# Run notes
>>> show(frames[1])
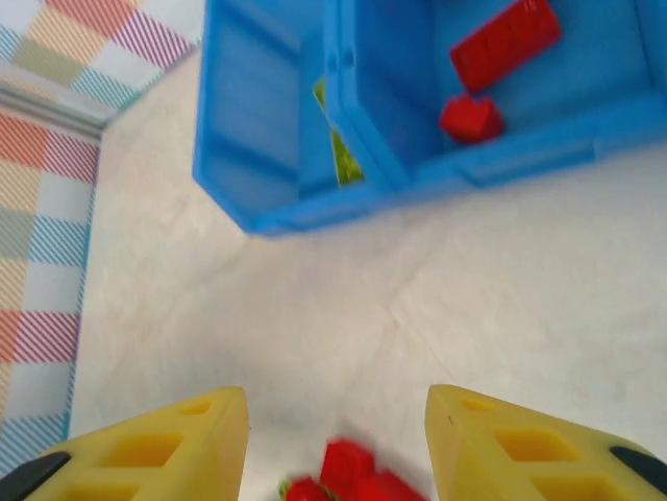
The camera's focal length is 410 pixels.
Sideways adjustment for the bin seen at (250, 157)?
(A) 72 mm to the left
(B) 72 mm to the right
A
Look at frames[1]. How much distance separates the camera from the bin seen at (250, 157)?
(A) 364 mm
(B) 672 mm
A
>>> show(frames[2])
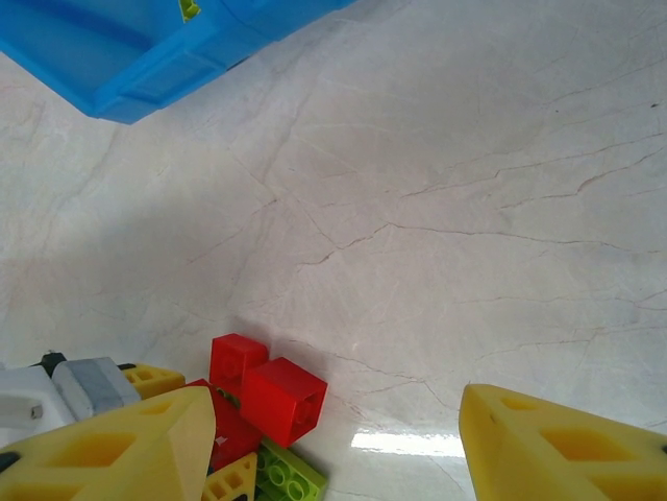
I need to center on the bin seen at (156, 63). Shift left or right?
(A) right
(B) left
B
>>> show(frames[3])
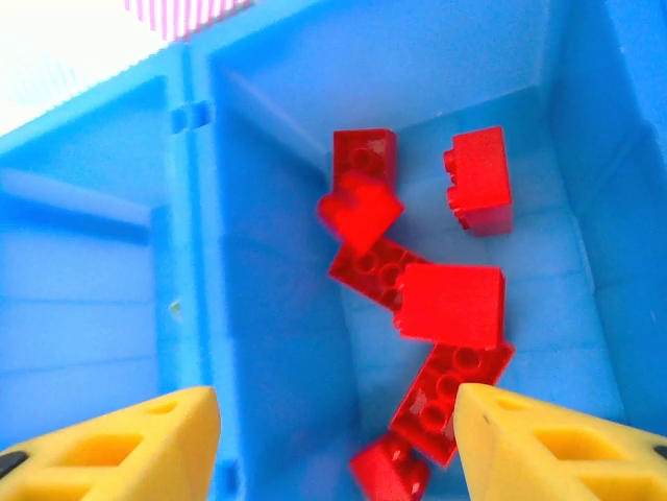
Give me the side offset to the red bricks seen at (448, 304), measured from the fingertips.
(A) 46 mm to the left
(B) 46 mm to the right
B
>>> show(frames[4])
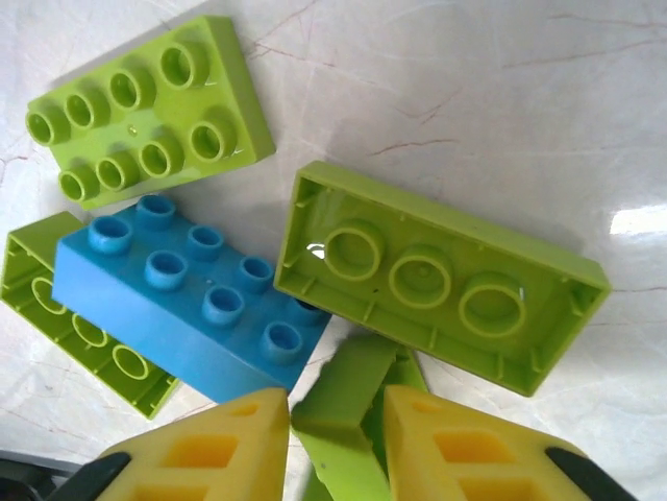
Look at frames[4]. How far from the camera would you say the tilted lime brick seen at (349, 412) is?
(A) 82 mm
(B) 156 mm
A
